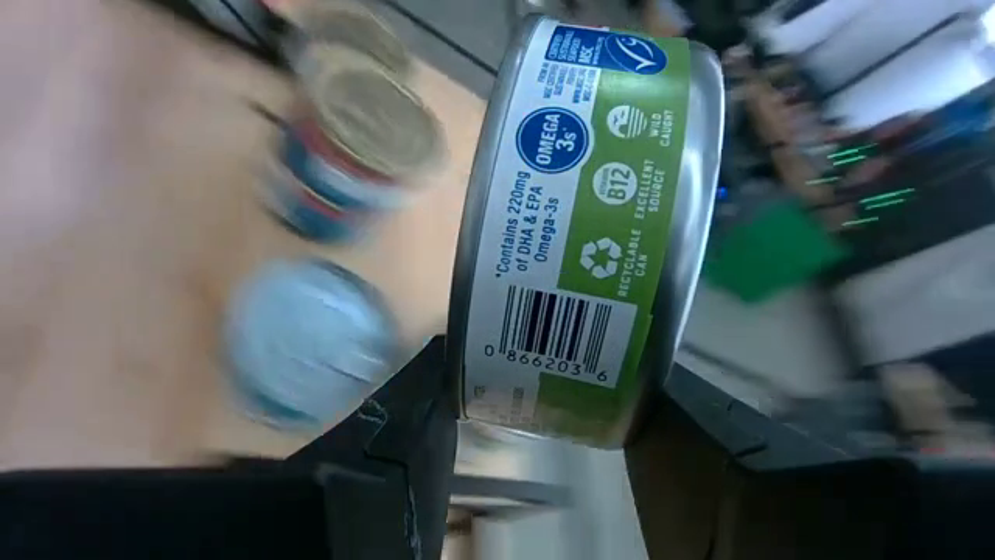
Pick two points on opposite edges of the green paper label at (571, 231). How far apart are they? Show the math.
Physical size ≈ 3.0 cm
Edge pixels: (464, 213), (665, 247)
Apparent size = √((665 − 464)² + (247 − 213)²) = 204 px
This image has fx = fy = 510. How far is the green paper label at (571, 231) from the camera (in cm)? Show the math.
Depth = focal length × physical size ÷ apparent size = 510 × 3.0 ÷ 204 = 7.5 cm
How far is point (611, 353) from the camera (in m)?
0.078
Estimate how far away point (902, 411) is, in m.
2.253
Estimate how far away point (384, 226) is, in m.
0.360
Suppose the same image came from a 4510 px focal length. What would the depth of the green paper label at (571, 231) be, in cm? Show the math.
Depth = focal length × physical size ÷ apparent size = 4510 × 3.0 ÷ 204 = 66.3 cm
